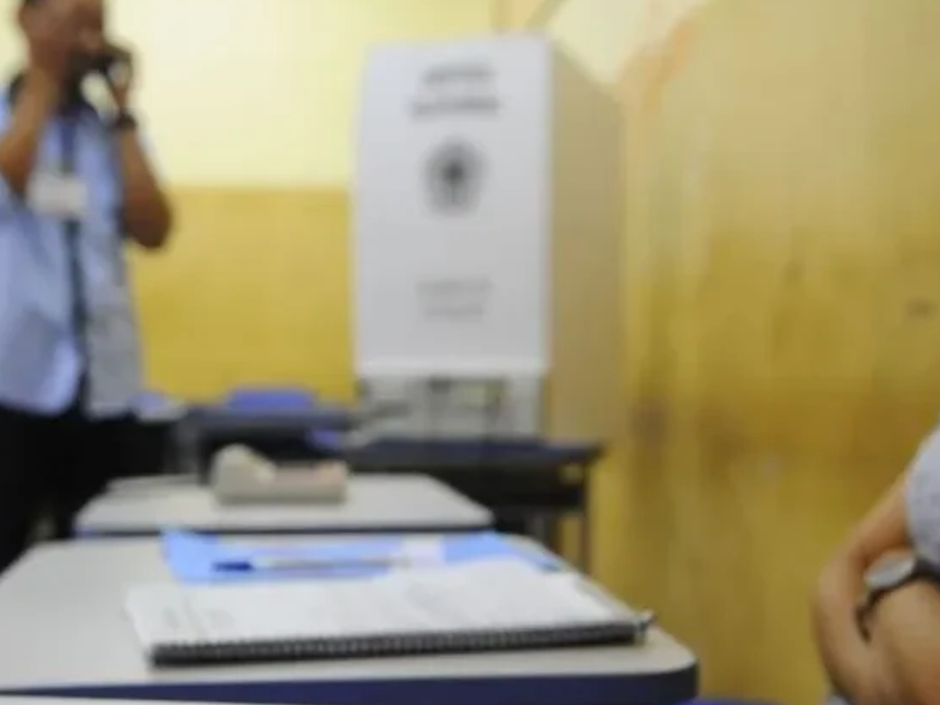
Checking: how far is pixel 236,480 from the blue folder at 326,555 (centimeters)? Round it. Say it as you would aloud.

fifty-nine centimetres

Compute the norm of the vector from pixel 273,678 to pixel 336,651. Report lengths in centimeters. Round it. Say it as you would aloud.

seven centimetres

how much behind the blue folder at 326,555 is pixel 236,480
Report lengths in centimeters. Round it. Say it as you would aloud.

fifty-seven centimetres

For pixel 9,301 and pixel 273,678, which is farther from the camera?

pixel 9,301

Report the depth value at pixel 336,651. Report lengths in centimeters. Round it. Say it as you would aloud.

one hundred sixteen centimetres

